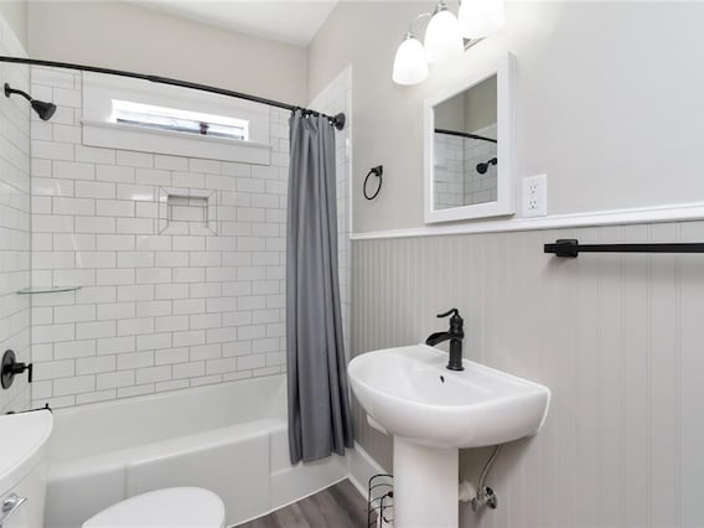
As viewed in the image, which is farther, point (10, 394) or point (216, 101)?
point (216, 101)

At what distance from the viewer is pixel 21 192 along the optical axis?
171 centimetres

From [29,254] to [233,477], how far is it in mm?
1644

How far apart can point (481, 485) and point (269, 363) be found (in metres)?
1.68

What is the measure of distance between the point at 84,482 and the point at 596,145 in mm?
2177

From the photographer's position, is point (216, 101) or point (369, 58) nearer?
point (369, 58)

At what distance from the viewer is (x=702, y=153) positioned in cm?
74

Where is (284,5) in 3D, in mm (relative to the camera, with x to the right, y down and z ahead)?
(-447, -1689, 2212)

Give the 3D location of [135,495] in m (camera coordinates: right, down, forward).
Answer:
(-0.95, 1.01, 1.45)

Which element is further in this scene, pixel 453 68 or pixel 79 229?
pixel 79 229

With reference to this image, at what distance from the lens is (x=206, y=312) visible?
7.53 ft

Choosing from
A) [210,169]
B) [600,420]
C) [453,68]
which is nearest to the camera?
[600,420]

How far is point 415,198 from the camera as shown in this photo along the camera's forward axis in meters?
1.55

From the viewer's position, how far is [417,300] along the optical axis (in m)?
1.55

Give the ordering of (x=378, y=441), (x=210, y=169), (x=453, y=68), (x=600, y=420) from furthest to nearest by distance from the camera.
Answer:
(x=210, y=169)
(x=378, y=441)
(x=453, y=68)
(x=600, y=420)

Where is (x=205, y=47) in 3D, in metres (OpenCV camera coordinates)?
(-1.04, -1.53, 2.36)

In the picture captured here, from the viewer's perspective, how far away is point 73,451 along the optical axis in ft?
5.86

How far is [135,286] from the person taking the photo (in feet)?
6.88

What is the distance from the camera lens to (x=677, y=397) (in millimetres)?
785

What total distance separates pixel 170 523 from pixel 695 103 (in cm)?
188

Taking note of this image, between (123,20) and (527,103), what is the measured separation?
2503 millimetres

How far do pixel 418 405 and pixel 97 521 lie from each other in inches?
47.6

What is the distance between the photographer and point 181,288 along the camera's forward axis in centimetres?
222
